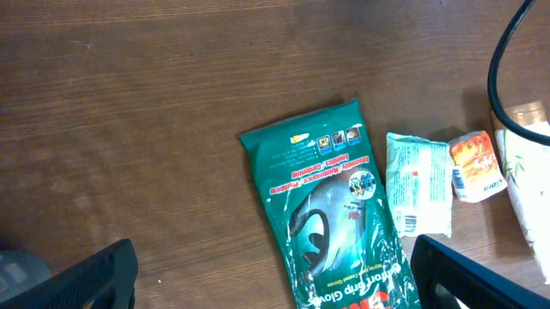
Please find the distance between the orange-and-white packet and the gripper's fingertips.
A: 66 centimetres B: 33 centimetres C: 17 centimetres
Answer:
B
